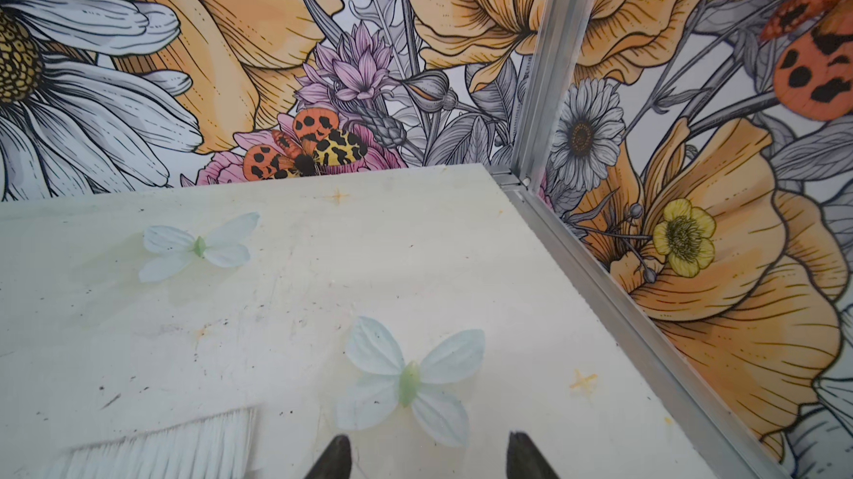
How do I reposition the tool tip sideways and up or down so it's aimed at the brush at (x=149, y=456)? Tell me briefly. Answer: Slide 0.158 m left and 0.087 m down.
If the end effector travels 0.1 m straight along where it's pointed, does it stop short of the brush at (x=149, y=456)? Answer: no
